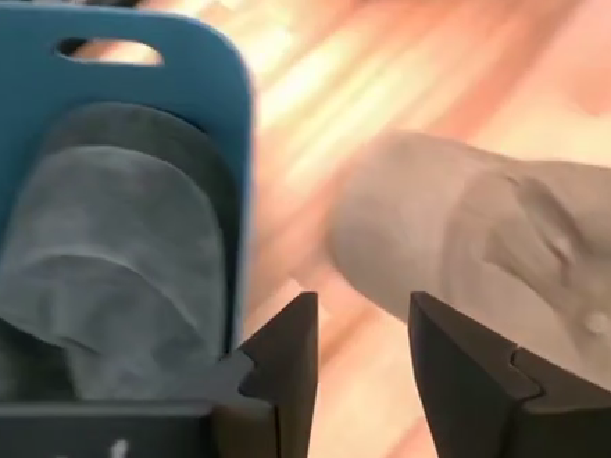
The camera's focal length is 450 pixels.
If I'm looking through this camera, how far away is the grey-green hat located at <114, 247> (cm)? 24.6
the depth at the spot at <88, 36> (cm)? 25.3
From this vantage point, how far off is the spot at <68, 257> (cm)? 23.6
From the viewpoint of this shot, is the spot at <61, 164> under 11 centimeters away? No
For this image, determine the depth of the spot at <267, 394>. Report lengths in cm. 6.0
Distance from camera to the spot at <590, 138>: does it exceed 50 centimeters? No
